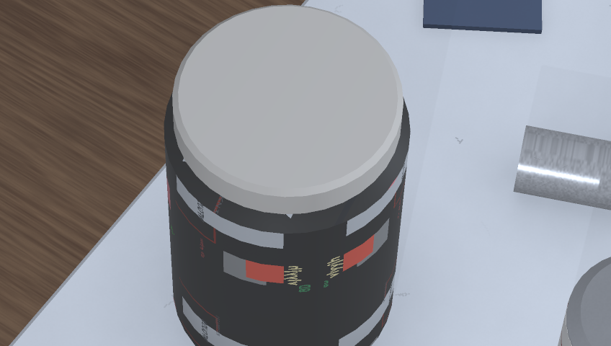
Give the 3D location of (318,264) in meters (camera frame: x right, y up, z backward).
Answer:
(0.004, -0.032, -0.801)

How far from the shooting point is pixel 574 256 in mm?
913

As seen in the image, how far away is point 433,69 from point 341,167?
19.7cm

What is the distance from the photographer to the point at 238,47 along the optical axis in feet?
2.61

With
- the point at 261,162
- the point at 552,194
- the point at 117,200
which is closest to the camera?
the point at 261,162

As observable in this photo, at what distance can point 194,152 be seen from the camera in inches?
30.47

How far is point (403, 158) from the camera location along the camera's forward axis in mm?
796

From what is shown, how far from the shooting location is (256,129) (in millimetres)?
778

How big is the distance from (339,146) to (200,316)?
0.11 m

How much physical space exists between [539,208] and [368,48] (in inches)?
6.18

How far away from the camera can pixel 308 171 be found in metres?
0.77

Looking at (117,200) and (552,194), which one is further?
(117,200)

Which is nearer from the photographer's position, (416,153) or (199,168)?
(199,168)

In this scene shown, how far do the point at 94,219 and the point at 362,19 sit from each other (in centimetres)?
79.8

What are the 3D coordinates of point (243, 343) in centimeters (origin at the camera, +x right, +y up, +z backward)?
(-2.3, -6.2, -85.2)

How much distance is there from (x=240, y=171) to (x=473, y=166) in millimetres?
188

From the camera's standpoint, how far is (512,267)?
910mm

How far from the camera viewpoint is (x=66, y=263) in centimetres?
172.2

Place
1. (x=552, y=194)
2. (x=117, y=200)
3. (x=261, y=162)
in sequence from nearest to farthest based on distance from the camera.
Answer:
(x=261, y=162) < (x=552, y=194) < (x=117, y=200)

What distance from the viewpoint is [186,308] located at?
0.87 m

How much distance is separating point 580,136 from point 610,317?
179 millimetres

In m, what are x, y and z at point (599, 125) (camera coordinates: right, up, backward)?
(0.119, 0.019, -0.946)
